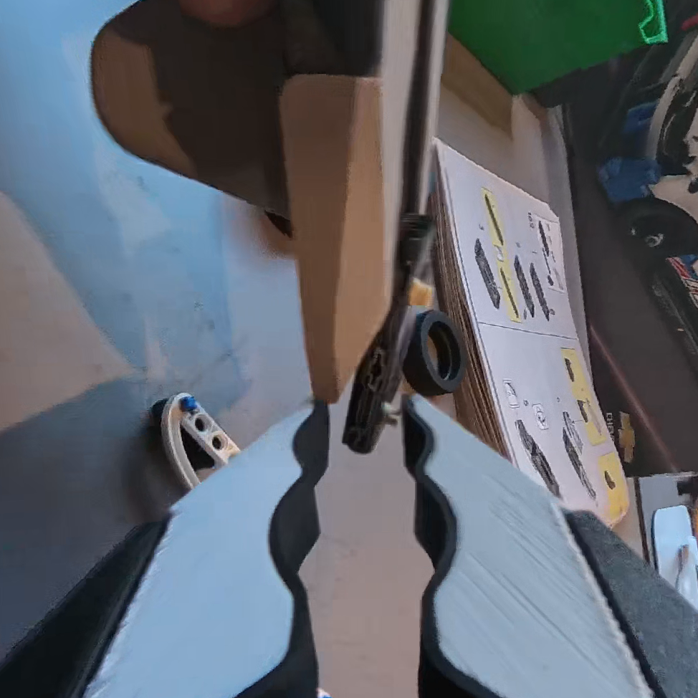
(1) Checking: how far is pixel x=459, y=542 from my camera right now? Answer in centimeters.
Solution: 8.6cm, roughly.
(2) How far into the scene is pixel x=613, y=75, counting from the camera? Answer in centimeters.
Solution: About 52.8cm.
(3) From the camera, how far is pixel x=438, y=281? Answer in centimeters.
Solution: It's roughly 33.0cm from the lens.
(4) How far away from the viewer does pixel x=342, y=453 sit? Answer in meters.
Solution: Looks like 0.240m.
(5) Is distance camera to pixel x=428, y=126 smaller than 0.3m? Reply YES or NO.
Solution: YES.
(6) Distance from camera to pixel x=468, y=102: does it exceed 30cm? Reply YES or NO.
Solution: YES.
